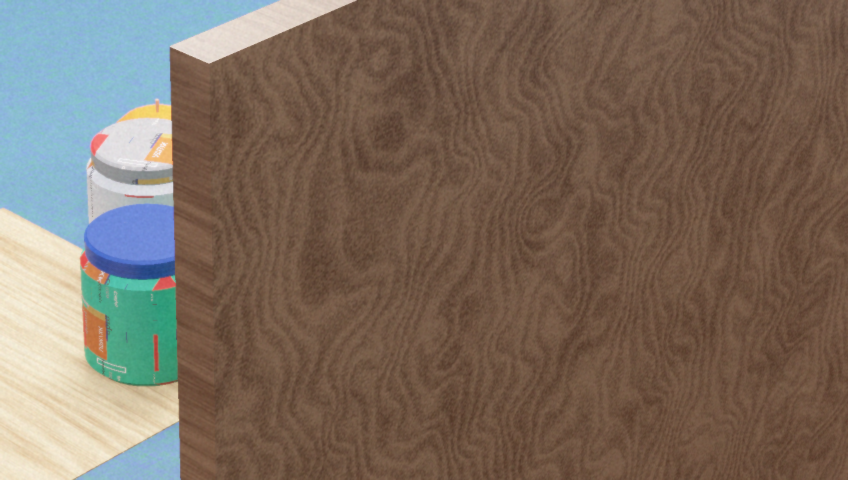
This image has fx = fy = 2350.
Looking through the camera, the jar at pixel <130, 295> is about 1.57 m away.
As the crow flies, the surface at <471, 96> to the jar at pixel <130, 295> is 0.66 m.
The camera is separated from the surface at <142, 83> by 2.02 m.
Of the surface at <163, 308> and the surface at <689, 402>, the camera is closer to the surface at <689, 402>.
The surface at <471, 96> has a depth from the camera of 0.95 m.
The camera sees the surface at <114, 232> at a depth of 1.59 m.
